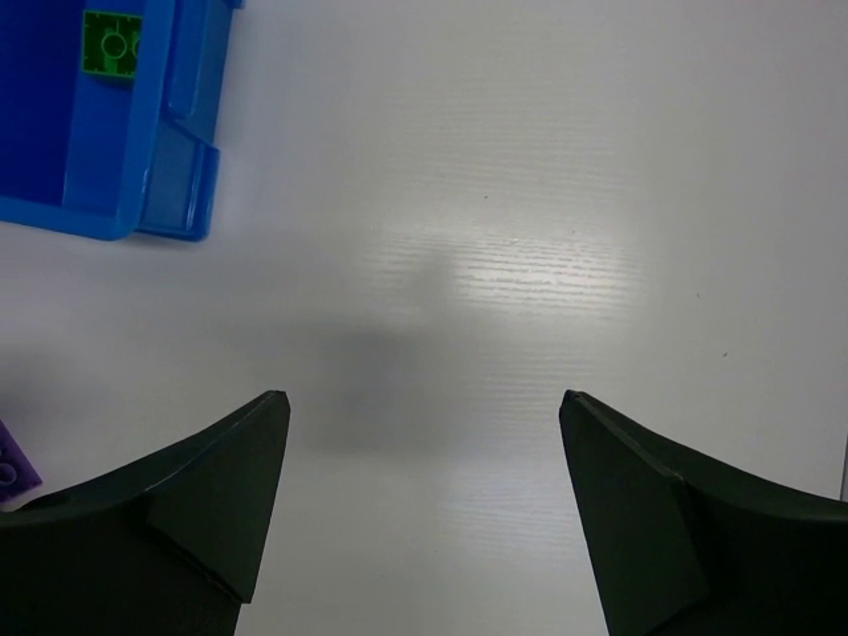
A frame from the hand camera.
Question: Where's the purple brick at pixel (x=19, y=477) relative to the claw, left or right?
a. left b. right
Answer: a. left

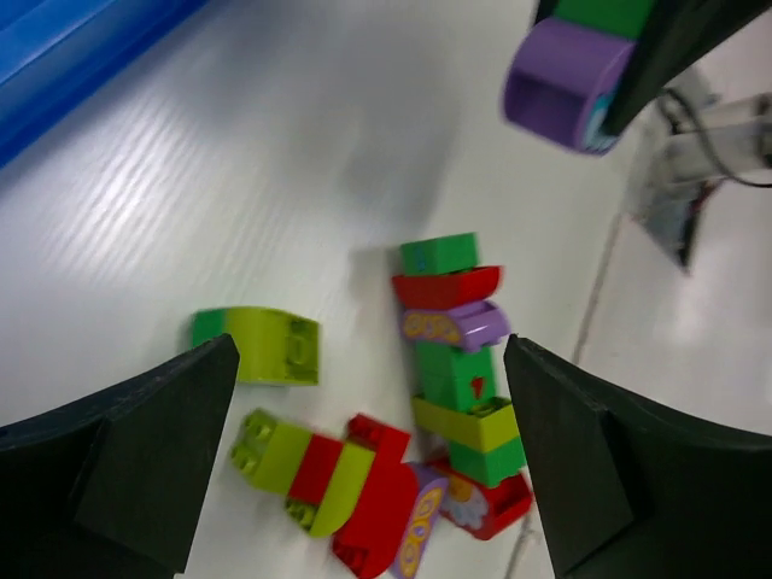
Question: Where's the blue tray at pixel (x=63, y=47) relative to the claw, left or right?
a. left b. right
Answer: a. left

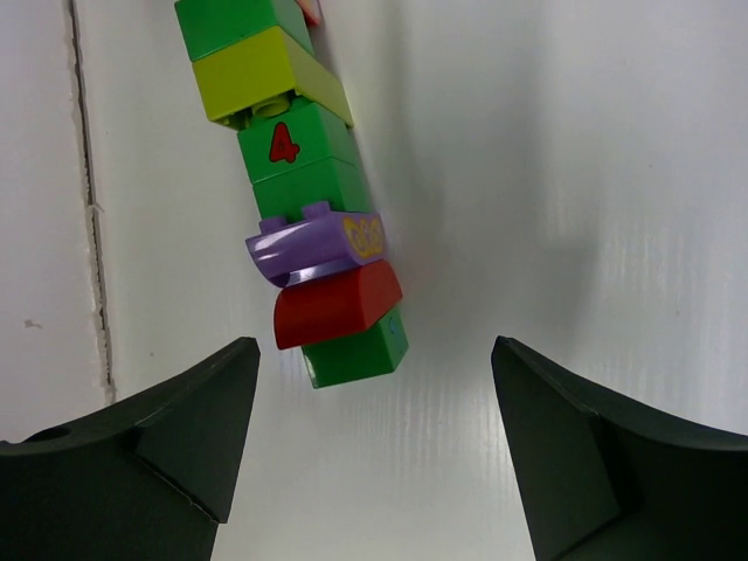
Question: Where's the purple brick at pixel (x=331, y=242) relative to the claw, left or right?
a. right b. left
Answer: b. left

